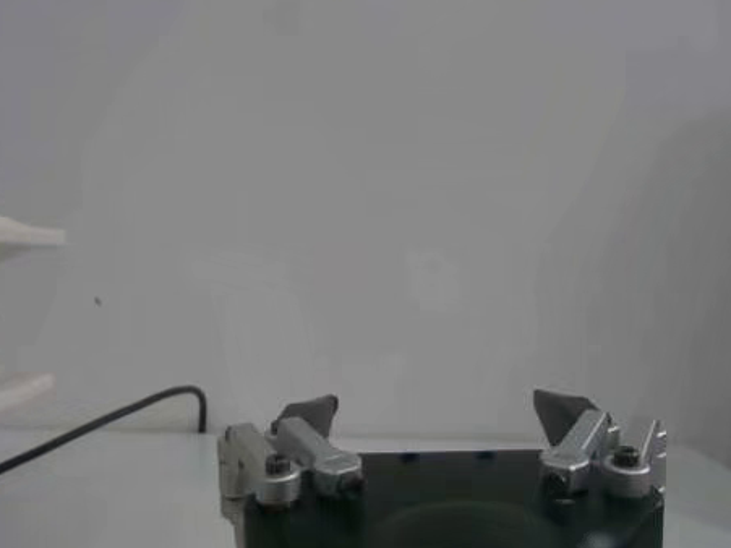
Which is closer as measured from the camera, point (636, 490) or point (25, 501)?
point (636, 490)

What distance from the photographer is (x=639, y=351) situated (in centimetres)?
56.6

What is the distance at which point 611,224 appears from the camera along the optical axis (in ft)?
1.834

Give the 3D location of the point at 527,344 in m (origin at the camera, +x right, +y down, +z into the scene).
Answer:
(0.174, 0.075, 0.559)

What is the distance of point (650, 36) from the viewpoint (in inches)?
21.71

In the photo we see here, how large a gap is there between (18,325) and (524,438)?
0.509 meters

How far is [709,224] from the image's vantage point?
0.565m

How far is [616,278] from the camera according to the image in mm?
562

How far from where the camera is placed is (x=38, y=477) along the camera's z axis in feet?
1.416

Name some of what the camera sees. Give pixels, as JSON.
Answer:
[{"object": "black cable", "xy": [80, 430]}]

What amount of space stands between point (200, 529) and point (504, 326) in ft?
1.119

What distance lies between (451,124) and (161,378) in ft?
1.249

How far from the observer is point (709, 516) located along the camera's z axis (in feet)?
1.275

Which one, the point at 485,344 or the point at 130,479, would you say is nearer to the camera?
the point at 130,479

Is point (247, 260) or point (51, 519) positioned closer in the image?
point (51, 519)

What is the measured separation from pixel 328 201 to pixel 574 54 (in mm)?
302

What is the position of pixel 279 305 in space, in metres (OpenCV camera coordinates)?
(-0.083, 0.032, 0.544)

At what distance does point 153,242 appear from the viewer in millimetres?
536
